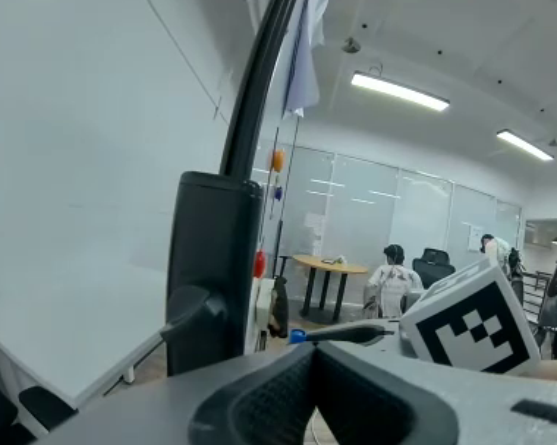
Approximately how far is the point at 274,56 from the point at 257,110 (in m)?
0.038

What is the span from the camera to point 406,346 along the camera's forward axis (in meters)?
0.122

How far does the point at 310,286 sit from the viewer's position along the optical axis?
2977 mm

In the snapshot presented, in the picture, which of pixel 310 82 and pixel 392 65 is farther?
pixel 392 65

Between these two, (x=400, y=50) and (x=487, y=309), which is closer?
(x=487, y=309)

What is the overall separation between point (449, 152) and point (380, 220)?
1.926 meters

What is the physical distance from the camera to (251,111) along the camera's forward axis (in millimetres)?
112

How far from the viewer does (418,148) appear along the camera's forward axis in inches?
132.84

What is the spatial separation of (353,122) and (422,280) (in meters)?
2.794

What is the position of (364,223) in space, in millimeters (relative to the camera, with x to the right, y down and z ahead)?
(1413, 3, 3475)

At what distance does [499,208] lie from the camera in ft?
10.328

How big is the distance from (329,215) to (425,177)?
1898mm

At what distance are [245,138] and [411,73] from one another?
4.027 meters

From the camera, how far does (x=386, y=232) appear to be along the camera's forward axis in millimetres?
3423

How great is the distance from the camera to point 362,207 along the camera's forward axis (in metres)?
3.489

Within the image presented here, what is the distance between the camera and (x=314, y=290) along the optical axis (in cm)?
319.1

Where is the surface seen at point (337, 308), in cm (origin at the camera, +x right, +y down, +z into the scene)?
(83.8, 124.3, 296.8)

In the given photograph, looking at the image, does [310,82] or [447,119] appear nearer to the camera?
[310,82]

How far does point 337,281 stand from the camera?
10.467 ft

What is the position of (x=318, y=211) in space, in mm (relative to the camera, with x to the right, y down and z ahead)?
(655, -185, 3569)

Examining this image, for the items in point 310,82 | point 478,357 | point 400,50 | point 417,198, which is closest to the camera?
point 478,357

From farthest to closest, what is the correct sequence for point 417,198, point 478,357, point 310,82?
point 417,198, point 310,82, point 478,357

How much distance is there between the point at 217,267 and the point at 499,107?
4.914 meters
